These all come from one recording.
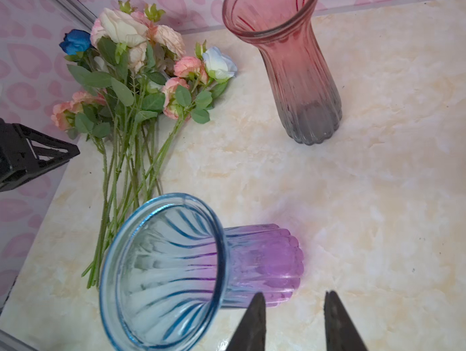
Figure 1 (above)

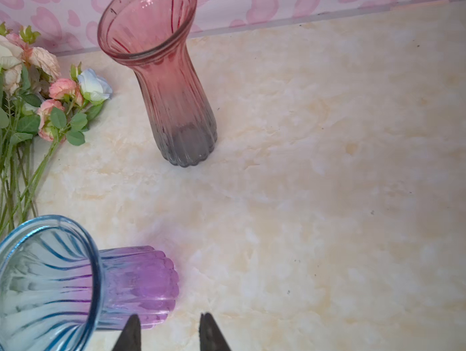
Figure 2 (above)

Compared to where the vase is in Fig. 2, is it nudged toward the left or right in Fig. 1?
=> Right
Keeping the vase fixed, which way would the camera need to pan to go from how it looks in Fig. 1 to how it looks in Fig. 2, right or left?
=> Right
